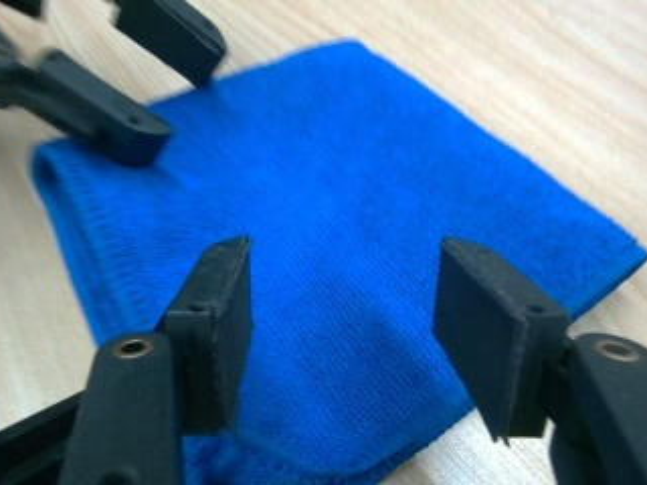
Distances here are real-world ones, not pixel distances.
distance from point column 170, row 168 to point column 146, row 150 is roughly 1.2 cm
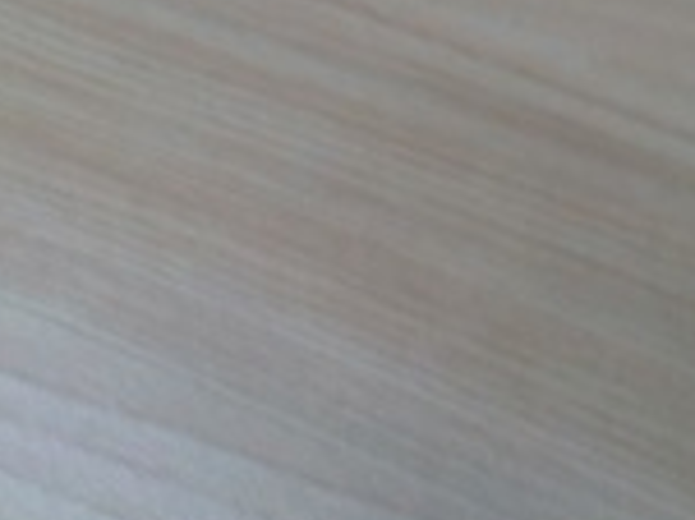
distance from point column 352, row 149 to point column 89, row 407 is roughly 6.6 cm
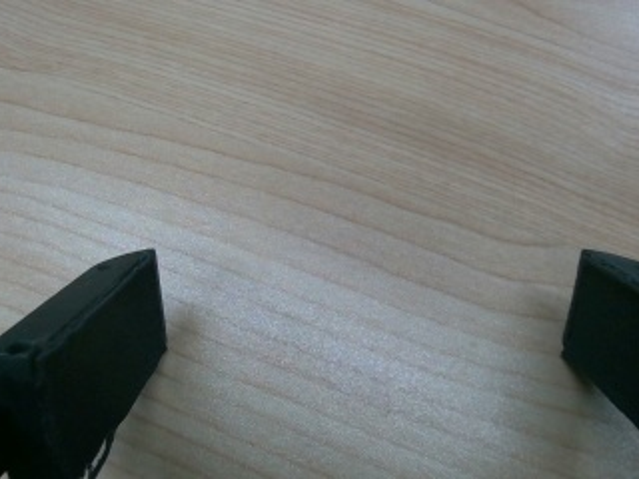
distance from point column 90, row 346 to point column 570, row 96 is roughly 14.2 cm
